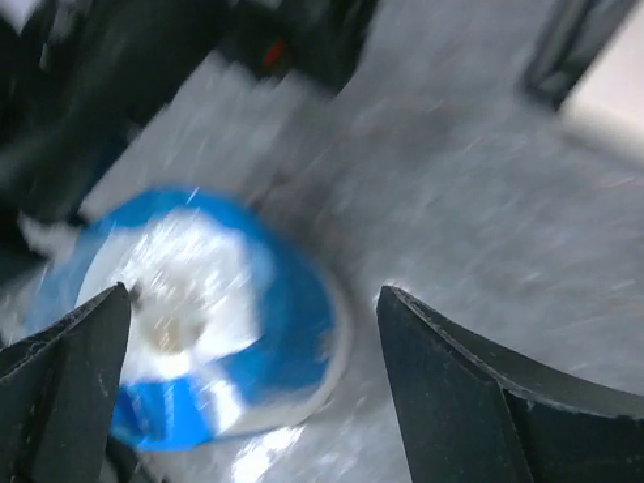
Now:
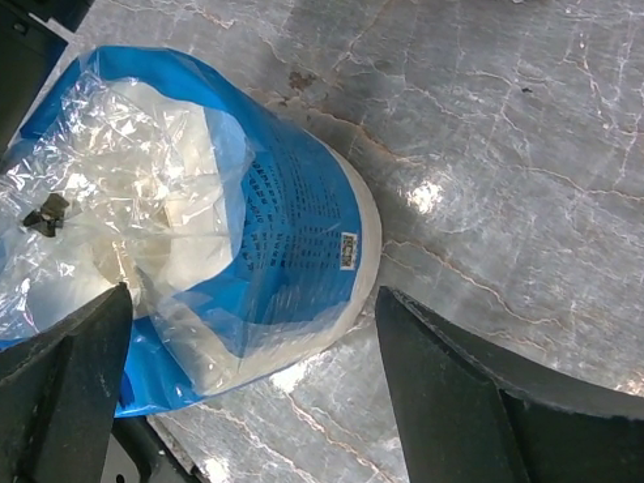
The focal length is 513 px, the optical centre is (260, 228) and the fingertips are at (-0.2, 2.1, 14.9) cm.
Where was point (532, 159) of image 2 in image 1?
[437, 248]
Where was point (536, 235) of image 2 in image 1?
[439, 301]
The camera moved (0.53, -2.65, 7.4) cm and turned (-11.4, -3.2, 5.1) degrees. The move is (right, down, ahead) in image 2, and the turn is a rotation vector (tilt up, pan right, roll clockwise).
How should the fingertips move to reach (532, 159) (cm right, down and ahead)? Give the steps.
Match in image 1: (437, 248)
Lens distortion: small
Corrected for the turn = (437, 248) rotated by (11.4, 3.2, -5.1) degrees = (469, 127)
Shift in x = 469 - 532 = -63 px
Pixels from centre = 469 - 260 = 209 px
Depth = (focal length * move right - pixels from centre * move ahead) / shift = (513 * 0.53 - 209 * 7.4) / (-63) = (271.89 - 1546.6) / (-63) = -1274.71 / (-63) = 20.2 cm
Right of the camera = (x - centre x) * depth / focal length = (532 - 260) * 20.2 / 513 = 10.7 cm
Down from the camera = (y - centre y) * depth / focal length = (159 - 228) * 20.2 / 513 = -2.7 cm
From the fingertips = (right, down, depth) - fingertips = (10.7, -2.7, 20.2) - (-0.2, 2.1, 14.9) = (10.9, -4.8, 5.3) cm
If I closed now, would that point be between the fingertips? no
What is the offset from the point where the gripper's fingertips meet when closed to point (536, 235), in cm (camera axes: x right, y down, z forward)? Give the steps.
Match in image 1: (439, 301)
Lens distortion: small
Corrected for the turn = (439, 301) rotated by (11.4, 3.2, -5.1) degrees = (472, 181)
Shift in x = 472 - 536 = -64 px
Pixels from centre = 472 - 260 = 212 px
Depth = (focal length * move right - pixels from centre * move ahead) / shift = (513 * 0.53 - 212 * 7.4) / (-64) = (271.89 - 1568.8) / (-64) = -1296.91 / (-64) = 20.3 cm
Right of the camera: about 11.1 cm
Down from the camera: about 0.3 cm
From the fingertips = (right, down, depth) - fingertips = (11.1, 0.3, 20.3) - (-0.2, 2.1, 14.9) = (11.3, -1.8, 5.4) cm
If I closed now, would that point be between the fingertips? no
